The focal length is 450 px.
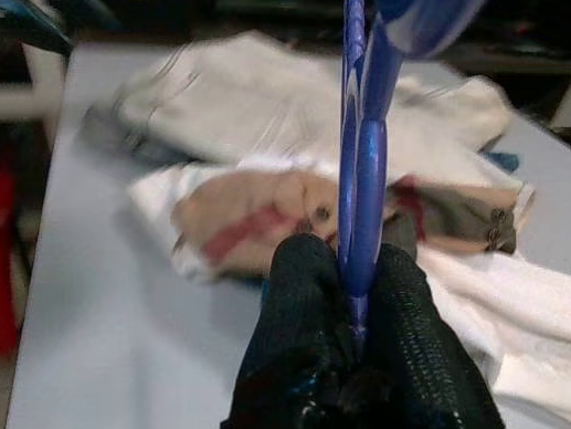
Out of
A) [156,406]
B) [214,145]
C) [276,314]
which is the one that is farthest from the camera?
[214,145]

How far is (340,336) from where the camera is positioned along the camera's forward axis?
0.065 metres

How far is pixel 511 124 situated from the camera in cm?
69.7

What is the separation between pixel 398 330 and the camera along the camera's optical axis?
6.5 centimetres

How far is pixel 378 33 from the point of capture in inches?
2.51

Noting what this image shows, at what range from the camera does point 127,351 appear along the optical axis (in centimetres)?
30.0

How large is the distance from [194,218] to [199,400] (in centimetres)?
12.1

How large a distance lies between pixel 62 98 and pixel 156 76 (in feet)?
0.563

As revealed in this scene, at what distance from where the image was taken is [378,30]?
0.209 feet

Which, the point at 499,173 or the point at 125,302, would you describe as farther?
the point at 499,173

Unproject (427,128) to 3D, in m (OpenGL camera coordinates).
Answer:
(0.163, 0.098, -0.505)

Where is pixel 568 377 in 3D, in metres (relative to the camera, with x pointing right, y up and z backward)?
(0.208, -0.120, -0.316)

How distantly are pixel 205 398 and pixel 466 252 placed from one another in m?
0.214

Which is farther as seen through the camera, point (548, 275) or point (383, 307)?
point (548, 275)

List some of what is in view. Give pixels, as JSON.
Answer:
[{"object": "hanger", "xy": [365, 145]}]

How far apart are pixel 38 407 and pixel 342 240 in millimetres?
265

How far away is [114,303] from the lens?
330 mm

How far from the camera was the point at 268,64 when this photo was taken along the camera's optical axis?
0.534 m
